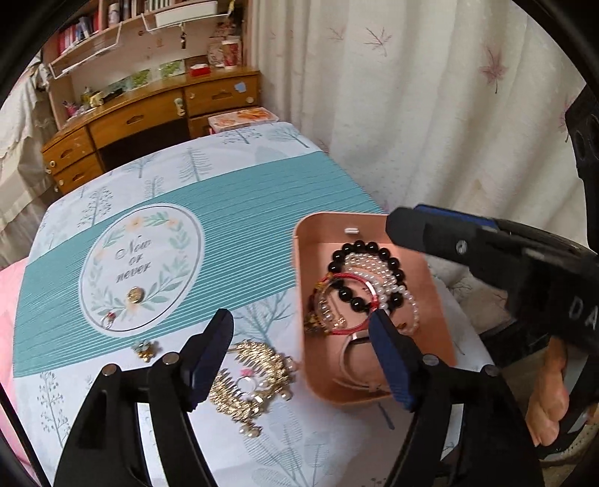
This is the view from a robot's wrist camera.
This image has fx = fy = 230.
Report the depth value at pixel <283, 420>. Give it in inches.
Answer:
6.1
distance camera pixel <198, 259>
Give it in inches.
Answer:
9.7
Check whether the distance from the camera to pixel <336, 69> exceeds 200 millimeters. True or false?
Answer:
True.
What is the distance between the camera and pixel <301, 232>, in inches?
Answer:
8.9
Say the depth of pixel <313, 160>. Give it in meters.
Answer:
0.382
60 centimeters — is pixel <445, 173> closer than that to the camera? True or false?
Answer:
True.
